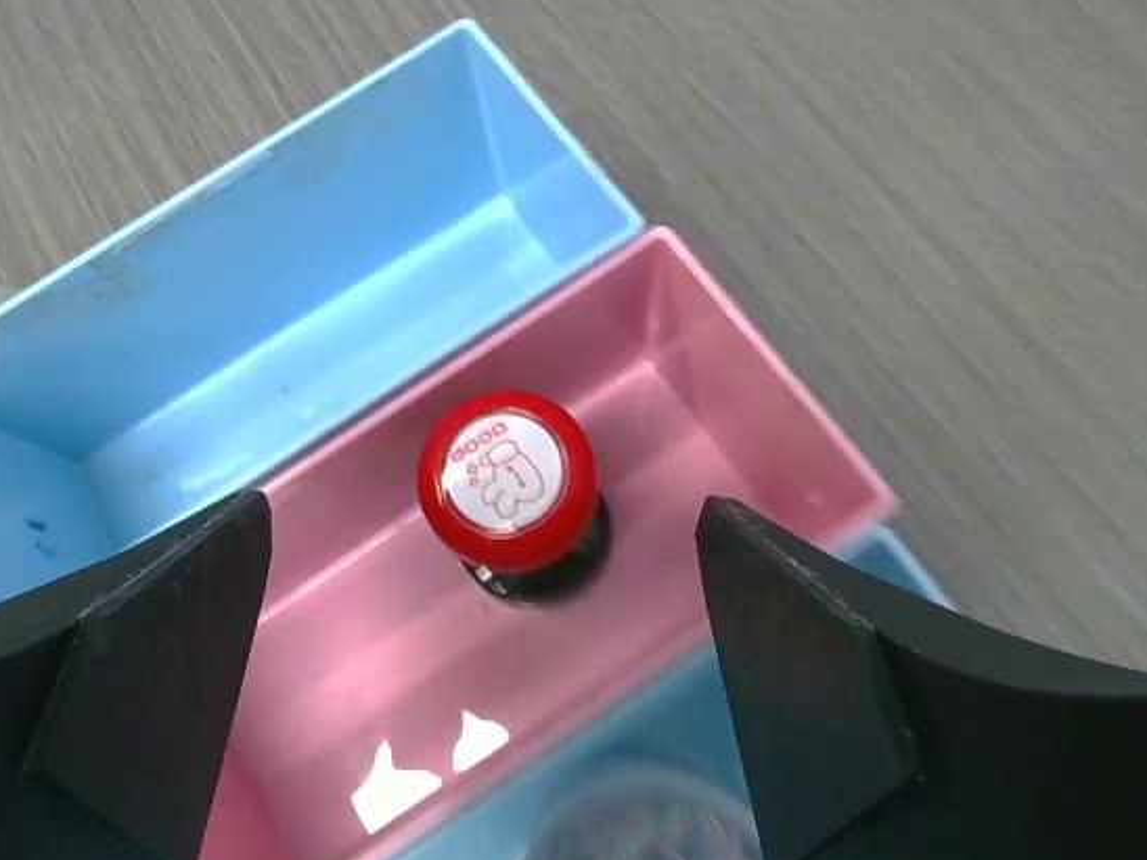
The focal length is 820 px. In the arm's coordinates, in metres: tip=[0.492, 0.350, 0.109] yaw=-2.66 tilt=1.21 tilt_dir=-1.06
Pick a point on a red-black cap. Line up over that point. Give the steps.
Red-black cap: pixel (507, 476)
Spot straight below the gripper: (482, 521)
Gap right in the image ≈ 0.006 m
Gap up in the image ≈ 0.008 m
Image right, in the arm's axes = (cos(yaw), sin(yaw)) = (cos(-2.66), sin(-2.66)) = (-0.886, -0.463)
Image up, in the arm's axes = (-sin(yaw), cos(yaw)) = (0.463, -0.886)
Move = gap right × image right + gap up × image up = 0.006 × (-0.886, -0.463) + 0.008 × (0.463, -0.886) = (-0.002, -0.010) m
Target = tip + move = (0.492, 0.350) + (-0.002, -0.010) = (0.490, 0.340) m
Distance to move = √((-0.002)² + (-0.010)²) = 0.010 m
Lined up to begin with (within 0.02 m)? 0.010 < 0.02, so yes
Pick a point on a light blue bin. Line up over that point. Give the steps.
Light blue bin: pixel (168, 367)
Spot straight below the gripper: (482, 521)
Gap right in the image ≈ -0.099 m
Gap up in the image ≈ 0.059 m
Image right, in the arm's axes = (cos(yaw), sin(yaw)) = (cos(-2.66), sin(-2.66)) = (-0.886, -0.463)
Image up, in the arm's axes = (-sin(yaw), cos(yaw)) = (0.463, -0.886)
Move = gap right × image right + gap up × image up = -0.099 × (-0.886, -0.463) + 0.059 × (0.463, -0.886) = (0.115, -0.006) m
Target = tip + move = (0.492, 0.350) + (0.115, -0.006) = (0.607, 0.344) m
Distance to move = √(0.115² + (-0.006)²) = 0.115 m
Lined up to begin with (within 0.02 m)? 0.115 ≥ 0.02, so no
